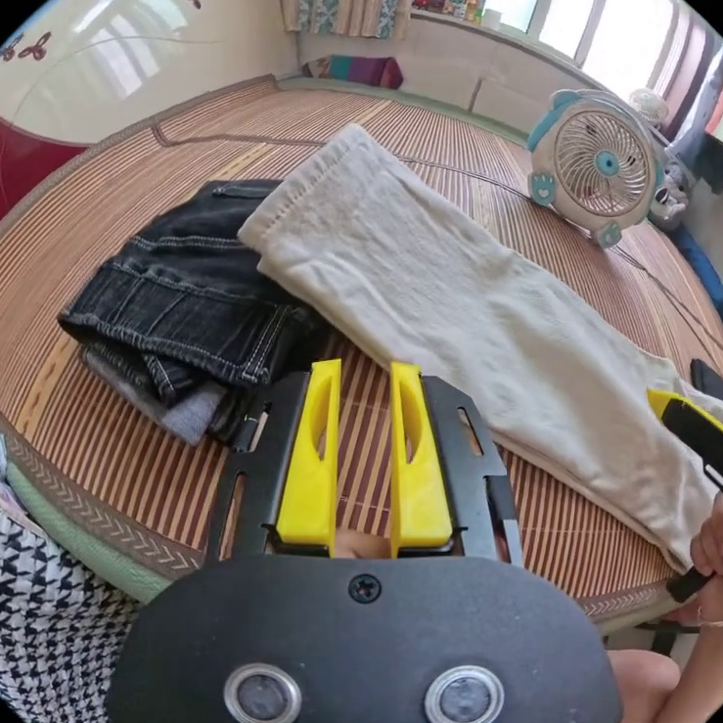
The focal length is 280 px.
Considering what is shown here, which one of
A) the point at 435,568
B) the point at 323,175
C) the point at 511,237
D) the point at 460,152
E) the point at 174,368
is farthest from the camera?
the point at 460,152

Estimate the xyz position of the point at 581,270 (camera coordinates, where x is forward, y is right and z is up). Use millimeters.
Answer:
(439, 447, 194)

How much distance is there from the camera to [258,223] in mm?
194

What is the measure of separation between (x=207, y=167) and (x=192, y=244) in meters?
0.40

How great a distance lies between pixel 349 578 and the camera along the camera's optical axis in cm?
4.6

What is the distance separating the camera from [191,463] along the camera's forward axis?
0.733 ft

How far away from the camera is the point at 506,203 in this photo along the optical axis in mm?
504

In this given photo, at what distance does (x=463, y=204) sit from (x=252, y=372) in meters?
0.48

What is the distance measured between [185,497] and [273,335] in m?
0.18

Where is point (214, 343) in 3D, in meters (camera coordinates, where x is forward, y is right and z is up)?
(0.206, -0.119, 0.016)

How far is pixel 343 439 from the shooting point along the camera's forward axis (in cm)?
24.1

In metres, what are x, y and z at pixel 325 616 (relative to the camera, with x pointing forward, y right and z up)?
(0.039, -0.007, -0.049)

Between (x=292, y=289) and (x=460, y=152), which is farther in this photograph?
(x=460, y=152)

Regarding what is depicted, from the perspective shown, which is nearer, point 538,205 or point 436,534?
point 436,534

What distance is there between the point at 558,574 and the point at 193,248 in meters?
0.50

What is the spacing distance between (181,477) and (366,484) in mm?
178

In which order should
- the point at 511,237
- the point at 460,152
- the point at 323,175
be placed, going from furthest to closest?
the point at 460,152, the point at 511,237, the point at 323,175

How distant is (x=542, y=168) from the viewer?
47.7cm

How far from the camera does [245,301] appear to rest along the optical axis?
23.4cm

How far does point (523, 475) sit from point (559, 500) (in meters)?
0.05

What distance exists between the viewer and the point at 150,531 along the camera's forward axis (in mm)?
184

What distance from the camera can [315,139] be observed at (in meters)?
0.58
